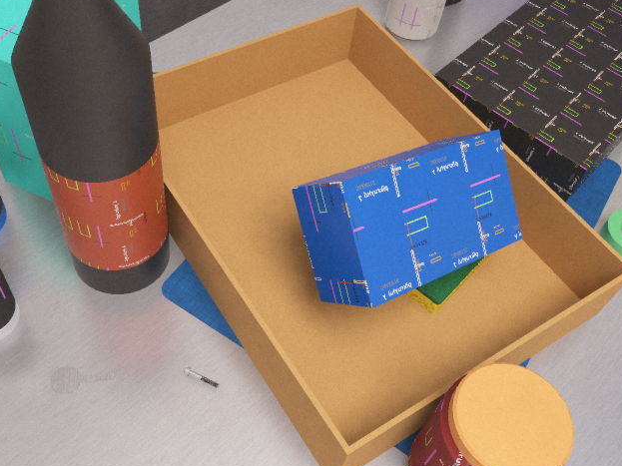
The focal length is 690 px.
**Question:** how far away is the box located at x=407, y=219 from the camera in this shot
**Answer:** Approximately 52.3 cm.

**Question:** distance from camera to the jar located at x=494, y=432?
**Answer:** Approximately 44.1 cm.

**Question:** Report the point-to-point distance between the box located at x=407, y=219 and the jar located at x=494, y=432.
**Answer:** Approximately 16.5 cm.

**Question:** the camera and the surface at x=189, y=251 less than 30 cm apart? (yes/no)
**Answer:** No.

